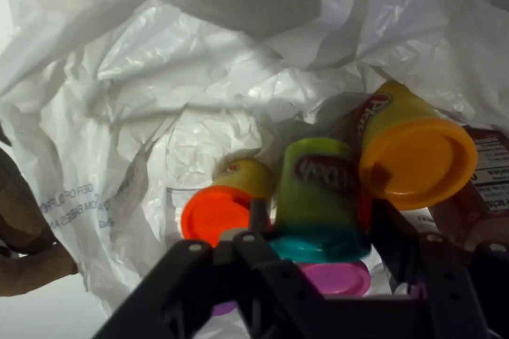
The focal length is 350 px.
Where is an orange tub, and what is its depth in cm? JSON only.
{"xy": [418, 163], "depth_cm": 16.2}
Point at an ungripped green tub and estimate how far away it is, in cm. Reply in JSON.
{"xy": [317, 193], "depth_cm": 16.2}
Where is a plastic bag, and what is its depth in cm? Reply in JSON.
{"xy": [210, 78], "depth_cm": 17.1}
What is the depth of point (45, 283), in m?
0.258
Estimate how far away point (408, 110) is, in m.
0.163
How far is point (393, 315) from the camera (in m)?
0.090
